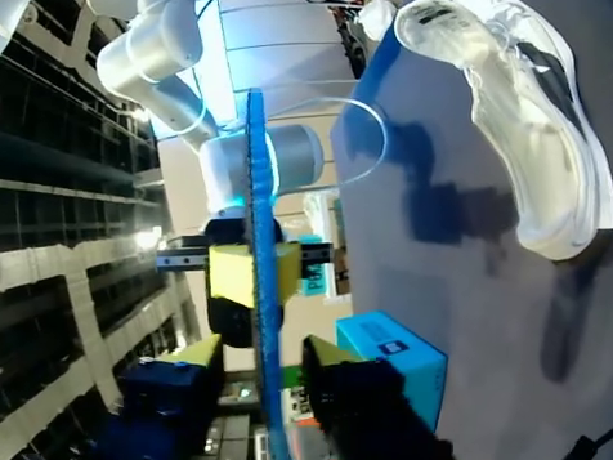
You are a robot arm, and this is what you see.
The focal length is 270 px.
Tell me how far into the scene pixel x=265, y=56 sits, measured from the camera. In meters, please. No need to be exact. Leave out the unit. 2.1
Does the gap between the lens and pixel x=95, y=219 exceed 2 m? yes
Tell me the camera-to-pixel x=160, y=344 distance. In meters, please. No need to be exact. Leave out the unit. 5.7
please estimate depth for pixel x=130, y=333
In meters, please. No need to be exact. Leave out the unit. 4.6
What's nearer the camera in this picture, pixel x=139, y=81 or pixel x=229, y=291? pixel x=229, y=291
